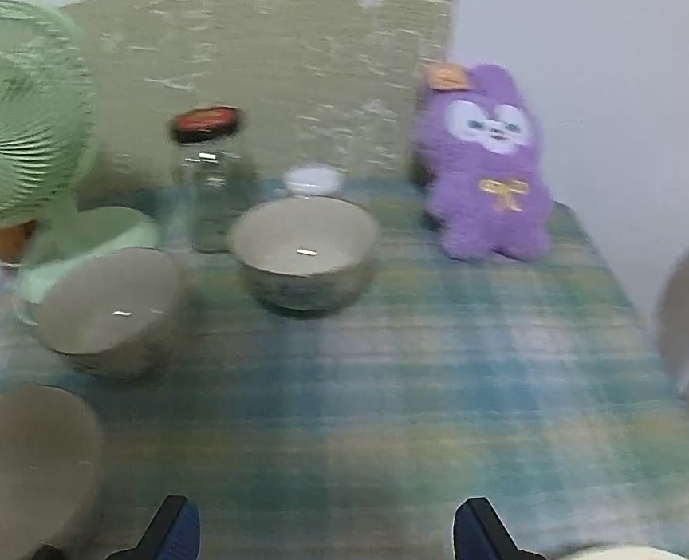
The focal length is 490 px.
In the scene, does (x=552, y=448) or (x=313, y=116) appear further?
(x=313, y=116)

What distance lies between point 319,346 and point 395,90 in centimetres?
32.2

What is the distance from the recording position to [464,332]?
16.22 inches

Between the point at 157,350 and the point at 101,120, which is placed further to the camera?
the point at 101,120

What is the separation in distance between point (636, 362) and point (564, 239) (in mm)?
192

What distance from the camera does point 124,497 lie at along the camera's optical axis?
0.283 m

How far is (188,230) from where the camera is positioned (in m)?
0.503

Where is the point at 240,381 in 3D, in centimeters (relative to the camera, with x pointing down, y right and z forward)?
(7.7, -8.0, 36.7)

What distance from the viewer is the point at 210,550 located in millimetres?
257

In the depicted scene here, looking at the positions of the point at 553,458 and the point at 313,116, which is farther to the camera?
the point at 313,116

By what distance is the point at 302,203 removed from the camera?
450 millimetres

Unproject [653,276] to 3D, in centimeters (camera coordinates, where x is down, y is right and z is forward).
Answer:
(-3.1, 51.3, 70.8)

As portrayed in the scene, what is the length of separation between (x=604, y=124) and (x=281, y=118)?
1.334 ft

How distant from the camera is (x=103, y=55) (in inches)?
19.09

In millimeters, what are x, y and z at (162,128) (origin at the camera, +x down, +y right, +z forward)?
(-193, -215, 552)

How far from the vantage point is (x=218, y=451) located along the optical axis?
316 millimetres

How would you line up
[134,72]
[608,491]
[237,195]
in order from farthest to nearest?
1. [134,72]
2. [237,195]
3. [608,491]

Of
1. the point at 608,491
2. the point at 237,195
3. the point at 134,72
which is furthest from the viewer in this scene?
the point at 134,72

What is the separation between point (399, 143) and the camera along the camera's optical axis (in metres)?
0.583

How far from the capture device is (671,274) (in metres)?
0.704

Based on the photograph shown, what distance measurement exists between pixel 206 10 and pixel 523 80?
0.363 meters

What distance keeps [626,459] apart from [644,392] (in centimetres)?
7.8

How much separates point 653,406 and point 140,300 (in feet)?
1.450
